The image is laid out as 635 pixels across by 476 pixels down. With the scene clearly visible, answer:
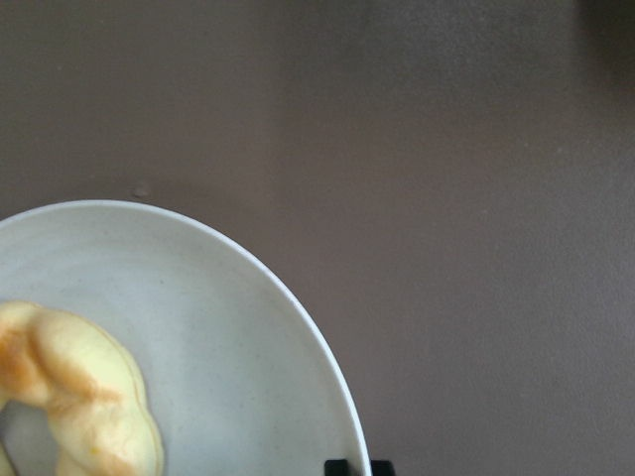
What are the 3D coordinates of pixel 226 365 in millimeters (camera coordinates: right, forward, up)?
(-34, 167, -47)

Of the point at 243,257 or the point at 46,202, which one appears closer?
the point at 243,257

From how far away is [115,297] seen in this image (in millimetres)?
173

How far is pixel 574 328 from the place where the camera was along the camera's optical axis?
15.2 centimetres

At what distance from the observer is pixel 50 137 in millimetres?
185

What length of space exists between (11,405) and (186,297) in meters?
0.082

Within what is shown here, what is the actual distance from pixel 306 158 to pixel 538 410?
11.8 cm

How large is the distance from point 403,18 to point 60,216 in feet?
0.470

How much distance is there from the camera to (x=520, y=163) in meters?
0.156

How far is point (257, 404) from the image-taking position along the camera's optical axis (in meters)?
0.165

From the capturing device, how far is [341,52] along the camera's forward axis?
0.548 feet

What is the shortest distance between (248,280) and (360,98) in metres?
0.077

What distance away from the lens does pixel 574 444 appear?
0.496ft

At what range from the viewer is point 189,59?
0.177m

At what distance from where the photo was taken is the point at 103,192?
181mm

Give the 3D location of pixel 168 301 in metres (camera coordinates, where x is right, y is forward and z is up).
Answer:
(-0.056, 0.170, -0.024)

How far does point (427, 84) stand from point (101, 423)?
6.36 inches

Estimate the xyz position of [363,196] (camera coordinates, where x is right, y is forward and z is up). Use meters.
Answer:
(0.016, 0.165, 0.014)

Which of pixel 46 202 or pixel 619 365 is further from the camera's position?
pixel 46 202

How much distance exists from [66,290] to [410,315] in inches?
5.06
